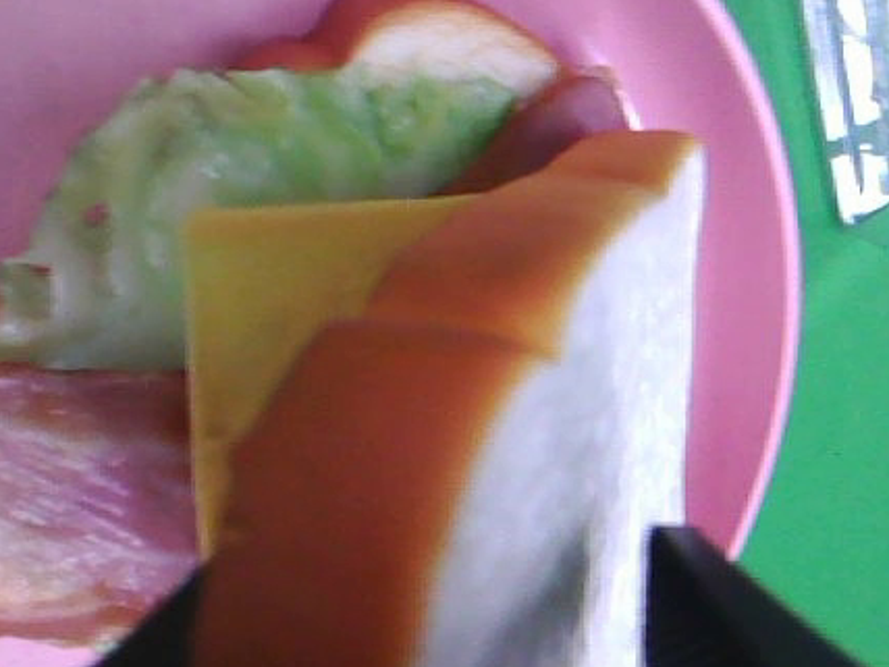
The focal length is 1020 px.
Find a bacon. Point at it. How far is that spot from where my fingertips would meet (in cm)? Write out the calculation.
Where the fingertips would meet: pixel (456, 601), depth ≈ 12.1 cm
Bacon: pixel (57, 491), depth ≈ 15.2 cm
Ahead = object depth - fingertip depth = 15.2 - 12.1 = 3.1 cm
Right of the fingertips ≈ -5.9 cm
Down from the fingertips ≈ -0.8 cm
Total distance = sqrt(ahead^2 + right^2 + down^2) = sqrt(3.1^2 + (-5.9)^2 + (-0.8)^2) = 6.7 cm
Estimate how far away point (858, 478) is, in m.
0.306
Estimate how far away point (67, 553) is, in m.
0.154
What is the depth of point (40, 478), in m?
0.150
